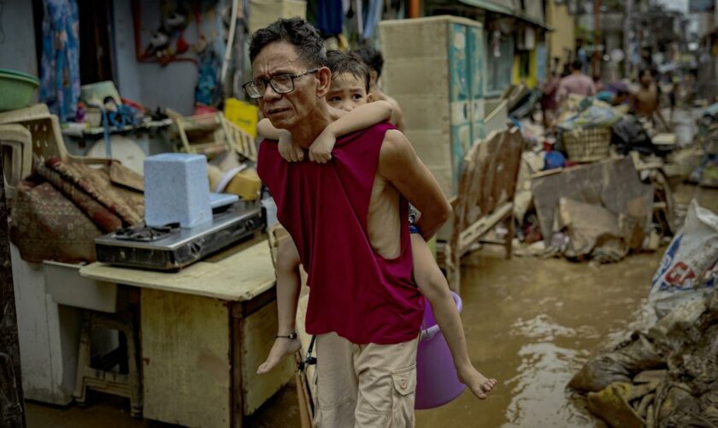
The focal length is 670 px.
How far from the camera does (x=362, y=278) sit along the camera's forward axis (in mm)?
2082

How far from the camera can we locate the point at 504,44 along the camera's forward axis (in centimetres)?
1723

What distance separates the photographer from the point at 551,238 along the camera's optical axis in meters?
7.05

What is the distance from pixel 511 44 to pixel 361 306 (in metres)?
16.8

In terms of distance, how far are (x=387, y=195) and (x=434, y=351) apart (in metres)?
0.80

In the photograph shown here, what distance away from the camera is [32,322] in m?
3.89

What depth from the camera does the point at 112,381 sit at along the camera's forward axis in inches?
153

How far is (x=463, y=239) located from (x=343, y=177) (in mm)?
3602

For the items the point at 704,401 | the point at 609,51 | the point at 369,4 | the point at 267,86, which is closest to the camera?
the point at 267,86

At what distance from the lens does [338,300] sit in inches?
84.3

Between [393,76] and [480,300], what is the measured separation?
206 cm

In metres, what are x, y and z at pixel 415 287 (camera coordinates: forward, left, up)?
(2.21, -0.19, -0.24)

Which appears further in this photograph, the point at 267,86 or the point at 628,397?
the point at 628,397

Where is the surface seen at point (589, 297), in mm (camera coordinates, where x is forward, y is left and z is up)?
(5777, -1975, -715)

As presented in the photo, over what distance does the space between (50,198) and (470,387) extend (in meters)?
2.62

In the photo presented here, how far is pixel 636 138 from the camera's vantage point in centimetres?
866

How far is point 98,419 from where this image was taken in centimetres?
386

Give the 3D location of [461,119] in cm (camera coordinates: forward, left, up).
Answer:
(588, -90, 82)

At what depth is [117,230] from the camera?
11.8 ft

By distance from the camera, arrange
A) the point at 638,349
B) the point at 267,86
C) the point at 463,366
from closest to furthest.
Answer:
the point at 267,86, the point at 463,366, the point at 638,349

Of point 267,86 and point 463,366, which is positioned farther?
point 463,366

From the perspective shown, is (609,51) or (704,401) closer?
(704,401)

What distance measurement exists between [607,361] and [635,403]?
1.40 ft
